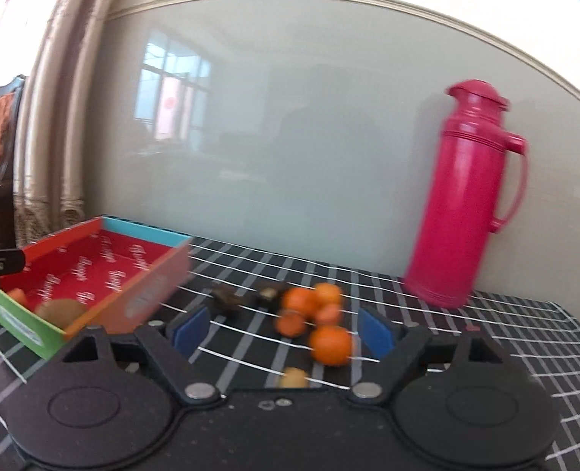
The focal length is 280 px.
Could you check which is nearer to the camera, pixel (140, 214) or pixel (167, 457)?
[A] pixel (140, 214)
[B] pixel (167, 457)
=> B
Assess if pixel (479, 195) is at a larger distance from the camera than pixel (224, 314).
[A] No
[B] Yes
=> B
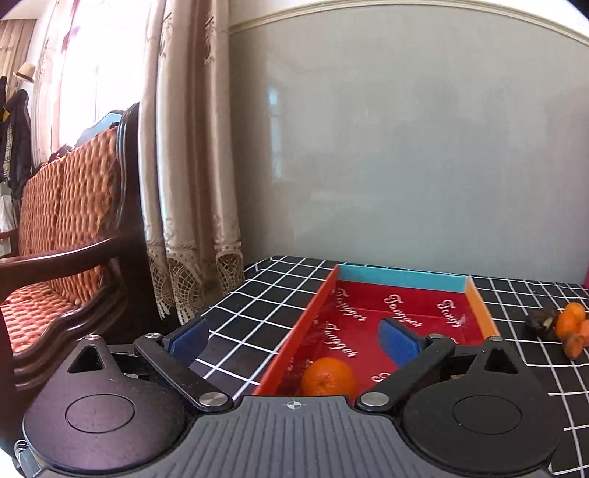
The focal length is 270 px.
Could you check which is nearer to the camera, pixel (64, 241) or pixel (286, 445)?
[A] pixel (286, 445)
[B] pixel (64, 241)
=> A
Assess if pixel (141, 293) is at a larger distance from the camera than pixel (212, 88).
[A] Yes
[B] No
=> A
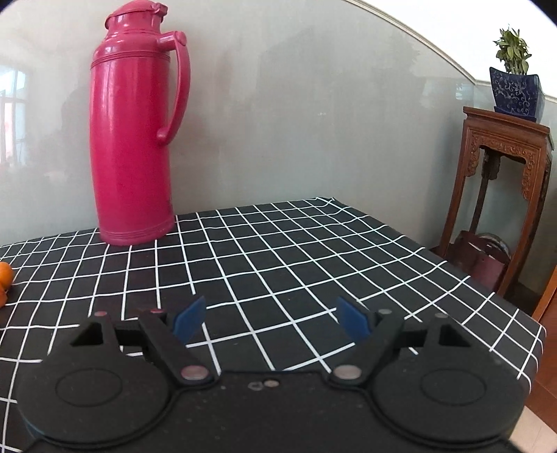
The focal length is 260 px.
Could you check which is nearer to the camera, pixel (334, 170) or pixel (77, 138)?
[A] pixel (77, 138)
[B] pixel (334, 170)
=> A
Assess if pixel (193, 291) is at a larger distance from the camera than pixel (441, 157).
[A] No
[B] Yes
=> A
